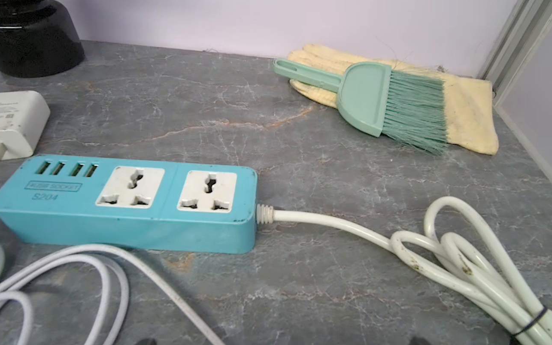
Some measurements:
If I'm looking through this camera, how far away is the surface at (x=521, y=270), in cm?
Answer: 19.5 cm from the camera.
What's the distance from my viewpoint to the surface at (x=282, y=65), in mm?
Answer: It's 349 mm away.
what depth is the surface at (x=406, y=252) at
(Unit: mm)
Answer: 182 mm.
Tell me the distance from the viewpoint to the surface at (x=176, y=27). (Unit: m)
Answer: 0.435 m.
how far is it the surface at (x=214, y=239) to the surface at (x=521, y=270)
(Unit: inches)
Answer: The distance is about 8.3 in.
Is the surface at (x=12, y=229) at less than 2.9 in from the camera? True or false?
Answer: False.
